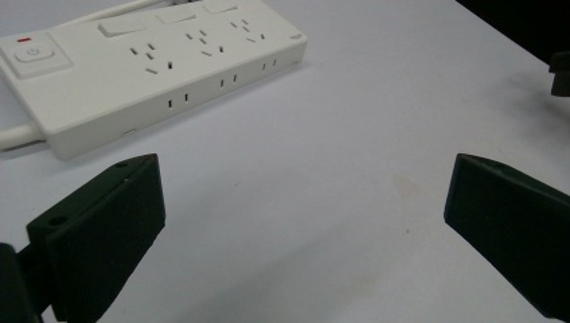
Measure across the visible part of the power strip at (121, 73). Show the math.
True span ≈ 20.9 cm
Edge pixels: (22, 101), (294, 27)
Apparent span = √((294 − 22)² + (101 − 27)²) = 282 px
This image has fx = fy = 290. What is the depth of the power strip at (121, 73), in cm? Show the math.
Distance from the camera = focal length × true span ÷ apparent span = 290 × 20.9 ÷ 282 = 21.5 cm
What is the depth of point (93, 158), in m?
0.175
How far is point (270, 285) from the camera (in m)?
0.158
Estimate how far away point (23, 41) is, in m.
0.178
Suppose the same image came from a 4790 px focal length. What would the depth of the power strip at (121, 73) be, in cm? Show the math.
Distance from the camera = focal length × true span ÷ apparent span = 4790 × 20.9 ÷ 282 = 355.0 cm
